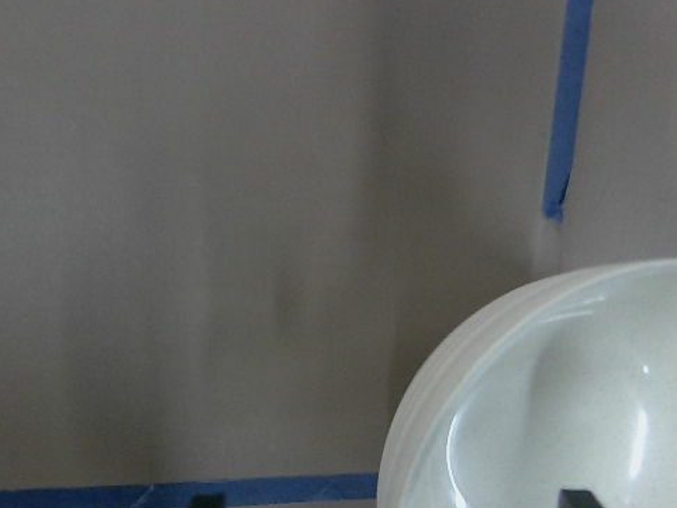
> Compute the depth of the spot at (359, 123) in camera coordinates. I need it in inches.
approx. 8.4 inches
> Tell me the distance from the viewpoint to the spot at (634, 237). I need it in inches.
approx. 9.5 inches
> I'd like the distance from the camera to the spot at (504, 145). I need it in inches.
approx. 8.9 inches
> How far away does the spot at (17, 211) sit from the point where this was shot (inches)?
approx. 7.6 inches
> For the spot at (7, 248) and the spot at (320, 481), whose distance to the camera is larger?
the spot at (320, 481)
